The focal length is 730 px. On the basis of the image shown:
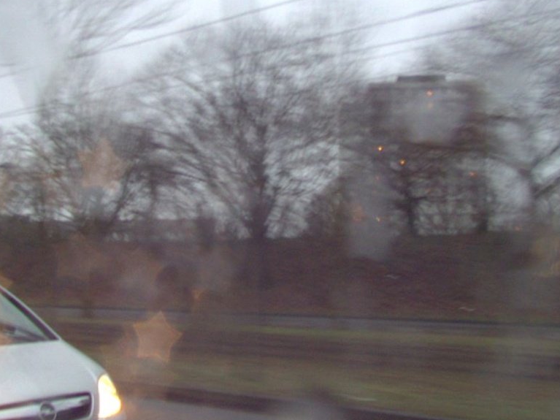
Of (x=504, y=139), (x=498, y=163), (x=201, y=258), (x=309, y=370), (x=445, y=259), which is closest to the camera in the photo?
(x=309, y=370)

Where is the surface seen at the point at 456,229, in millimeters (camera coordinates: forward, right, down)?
(42975, 9863, 1168)

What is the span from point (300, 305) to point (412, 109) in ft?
34.0

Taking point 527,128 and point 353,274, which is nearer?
point 527,128

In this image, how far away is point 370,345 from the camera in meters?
13.8

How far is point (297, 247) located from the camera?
130 feet

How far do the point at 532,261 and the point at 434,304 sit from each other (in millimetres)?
4886

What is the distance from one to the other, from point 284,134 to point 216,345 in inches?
934

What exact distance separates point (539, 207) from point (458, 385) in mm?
23200

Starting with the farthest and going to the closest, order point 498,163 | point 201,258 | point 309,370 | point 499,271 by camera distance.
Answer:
point 201,258, point 498,163, point 499,271, point 309,370

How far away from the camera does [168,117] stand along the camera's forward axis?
34954 mm

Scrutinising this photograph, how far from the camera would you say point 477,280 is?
104ft

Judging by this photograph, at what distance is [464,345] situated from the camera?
13.9m

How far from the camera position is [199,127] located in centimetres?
3556

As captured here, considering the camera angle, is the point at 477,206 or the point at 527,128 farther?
the point at 477,206

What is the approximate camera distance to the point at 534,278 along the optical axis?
98.2 feet

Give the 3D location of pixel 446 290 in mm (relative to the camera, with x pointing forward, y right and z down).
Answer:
(31554, 6892, 3327)

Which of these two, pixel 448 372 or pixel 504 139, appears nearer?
pixel 448 372

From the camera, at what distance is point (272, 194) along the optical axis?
1690 inches

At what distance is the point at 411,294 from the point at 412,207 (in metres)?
11.6

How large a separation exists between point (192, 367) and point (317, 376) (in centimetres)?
163

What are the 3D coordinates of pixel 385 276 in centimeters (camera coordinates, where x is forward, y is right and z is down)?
(3437, 476, 301)

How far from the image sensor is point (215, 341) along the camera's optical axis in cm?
1402
